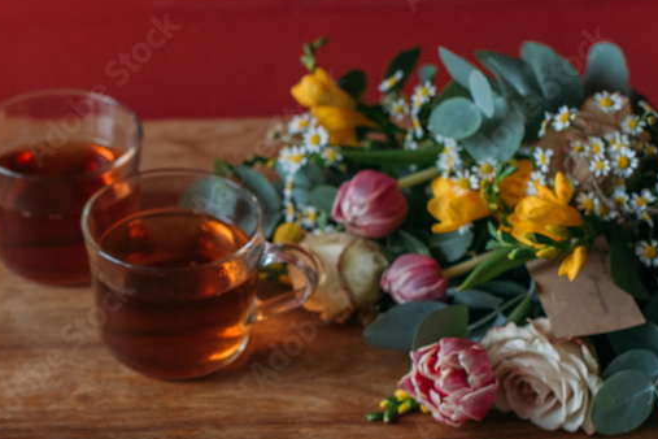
Q1. How far away does the glass tea cup at pixel (182, 269) sit from the point where this was shot, in centimetres? Tell me briefly.
A1. 82.9cm from the camera.

Q2. Between the glass tea cup at pixel (182, 269) and the spot at pixel (312, 429), what's the distance, in centimetres? Tell me briefly.
A2. The distance is about 10.6cm.

Q3. Any idea how far the spot at pixel (229, 409) is from the spot at pixel (463, 403), in centimetres? Tell me briefly.
A3. Somewhere around 12.2cm.

Q4. How far into the scene is the spot at pixel (463, 403), counting from the camera, in centimetres? Tell me briefly.
A4. The spot at pixel (463, 403) sits about 81.6cm away.

Q5. quick q: the spot at pixel (609, 130) under 60cm from the cam?
A5. No.

